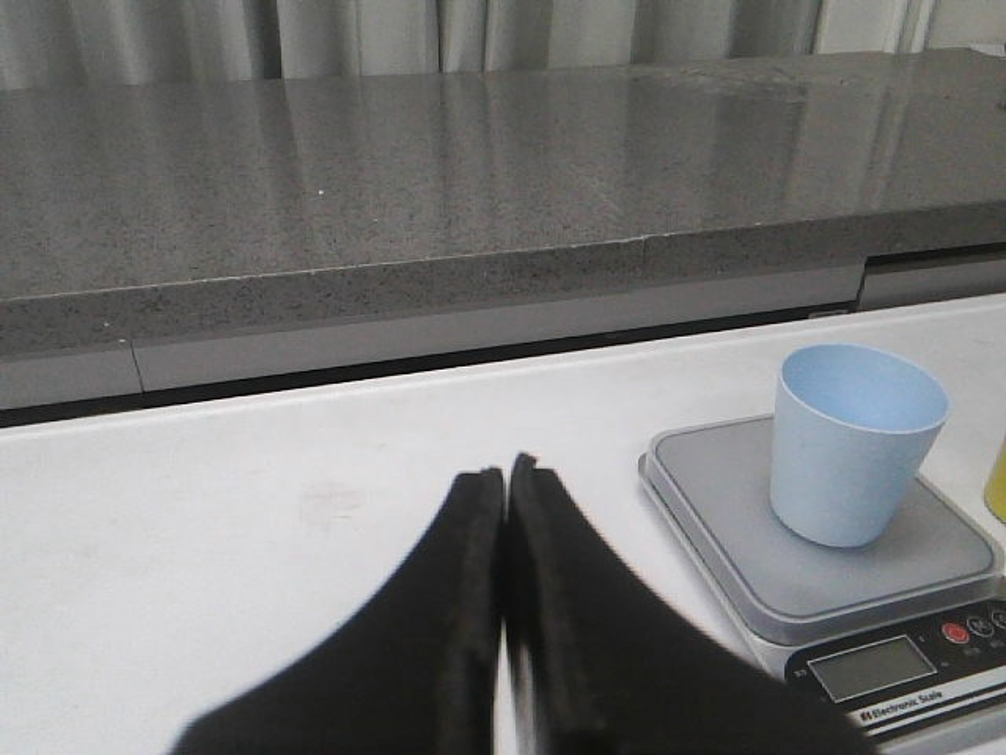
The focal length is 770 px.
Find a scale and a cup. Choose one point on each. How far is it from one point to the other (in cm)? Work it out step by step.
Scale: pixel (888, 628), depth ≈ 36.8 cm
Cup: pixel (833, 472), depth ≈ 36.1 cm
Difference across the image ≈ 8.0 cm
Depth difference = 36.8 - 36.1 = 0.7 cm
Straight-line distance = sqrt(difference across the image^2 + depth difference^2) = sqrt(8.0^2 + 0.7^2) = 8.0 cm
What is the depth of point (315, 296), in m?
0.54
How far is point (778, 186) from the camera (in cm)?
68.3
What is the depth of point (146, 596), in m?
0.41
